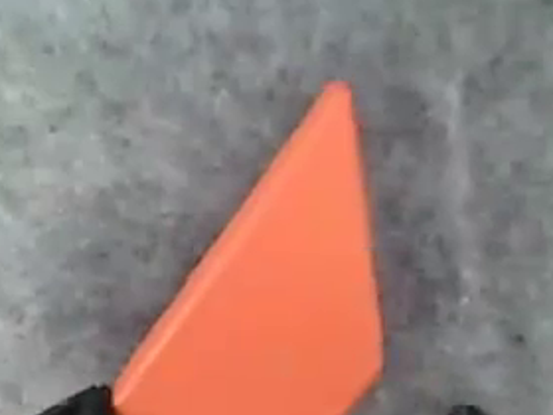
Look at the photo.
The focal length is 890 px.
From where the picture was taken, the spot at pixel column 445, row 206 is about 4.5 inches away.
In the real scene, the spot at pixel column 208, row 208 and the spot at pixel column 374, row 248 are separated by 0.8 inches, point to point.
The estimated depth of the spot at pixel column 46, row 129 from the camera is 4.4 inches.
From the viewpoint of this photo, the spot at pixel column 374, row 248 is 4.6 inches away.
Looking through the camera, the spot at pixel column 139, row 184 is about 4.5 inches away.
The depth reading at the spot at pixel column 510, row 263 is 4.6 inches.
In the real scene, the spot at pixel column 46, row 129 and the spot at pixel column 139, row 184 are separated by 0.5 inches, point to point.
